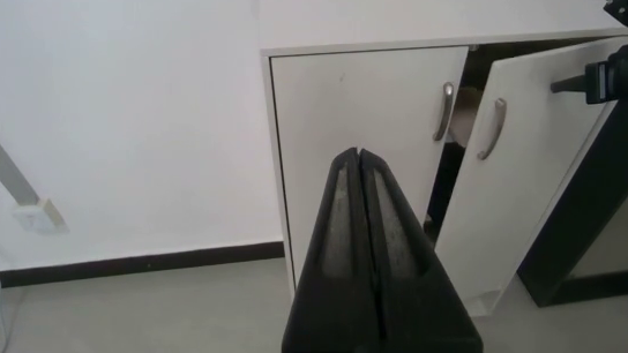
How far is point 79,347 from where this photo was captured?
35.70 inches

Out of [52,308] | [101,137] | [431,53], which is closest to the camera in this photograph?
[431,53]

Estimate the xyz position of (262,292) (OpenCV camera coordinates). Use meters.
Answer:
(-0.134, 0.303, 0.992)

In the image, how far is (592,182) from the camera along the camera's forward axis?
28.65 inches

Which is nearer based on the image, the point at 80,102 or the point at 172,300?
the point at 80,102

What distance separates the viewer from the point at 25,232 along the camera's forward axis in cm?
90.5

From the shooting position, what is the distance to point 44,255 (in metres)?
0.965

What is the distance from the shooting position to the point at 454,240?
0.689m

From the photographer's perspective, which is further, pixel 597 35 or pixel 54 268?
pixel 54 268

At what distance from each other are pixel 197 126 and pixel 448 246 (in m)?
0.542

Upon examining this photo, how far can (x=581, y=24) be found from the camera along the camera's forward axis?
1.493 ft

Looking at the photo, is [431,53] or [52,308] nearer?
[431,53]

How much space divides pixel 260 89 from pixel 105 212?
486 mm

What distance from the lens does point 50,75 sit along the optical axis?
673 millimetres

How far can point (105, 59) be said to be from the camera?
2.183ft

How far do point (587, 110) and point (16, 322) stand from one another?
1.287m

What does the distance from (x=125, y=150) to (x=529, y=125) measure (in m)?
0.740

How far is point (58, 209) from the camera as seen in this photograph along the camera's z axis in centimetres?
87.1

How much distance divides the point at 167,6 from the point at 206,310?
703 mm

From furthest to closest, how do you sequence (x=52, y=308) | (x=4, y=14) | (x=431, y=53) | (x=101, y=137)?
(x=52, y=308) → (x=101, y=137) → (x=4, y=14) → (x=431, y=53)

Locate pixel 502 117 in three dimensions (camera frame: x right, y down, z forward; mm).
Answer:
(251, -79, 492)

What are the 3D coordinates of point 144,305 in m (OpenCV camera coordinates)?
(-0.430, 0.327, 0.973)

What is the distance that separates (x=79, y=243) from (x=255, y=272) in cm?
44.1
